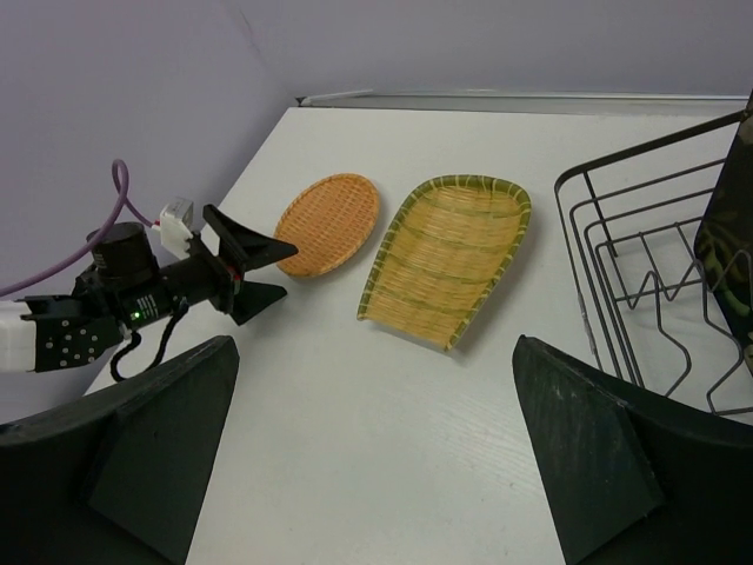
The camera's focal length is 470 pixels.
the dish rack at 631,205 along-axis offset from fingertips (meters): 0.285
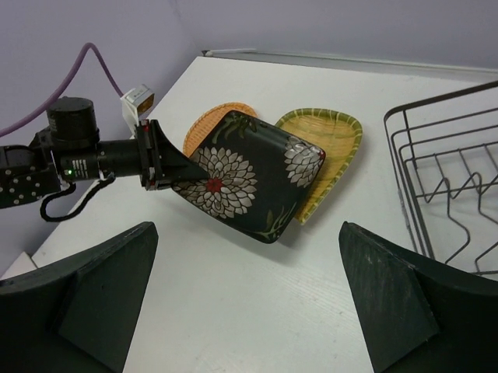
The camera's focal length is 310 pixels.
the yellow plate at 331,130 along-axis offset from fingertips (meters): 0.341
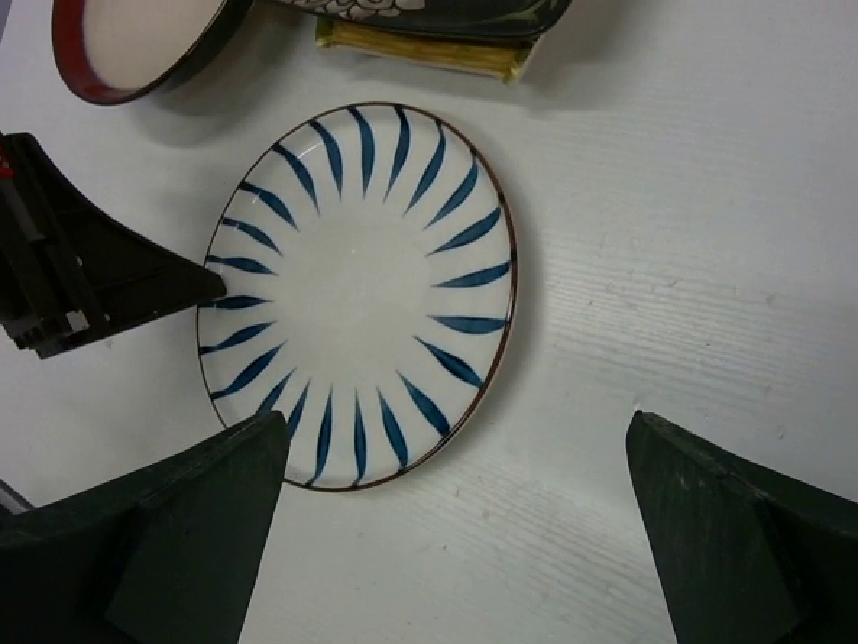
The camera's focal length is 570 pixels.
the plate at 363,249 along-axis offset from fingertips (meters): 0.157
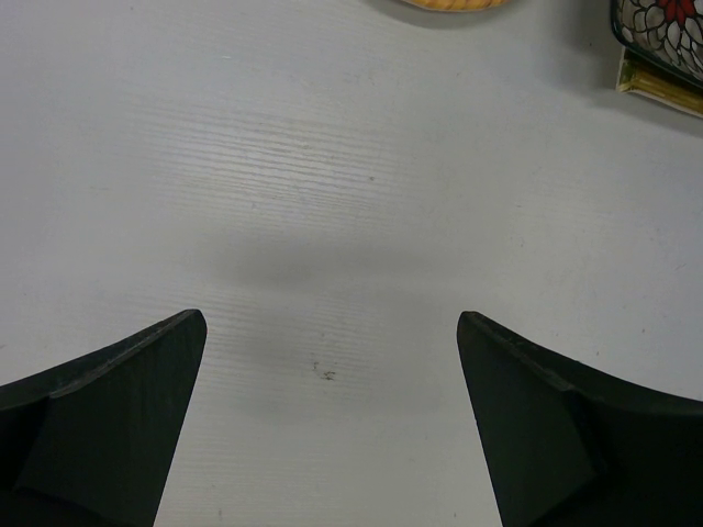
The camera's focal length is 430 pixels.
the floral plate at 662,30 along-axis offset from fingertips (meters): 0.177
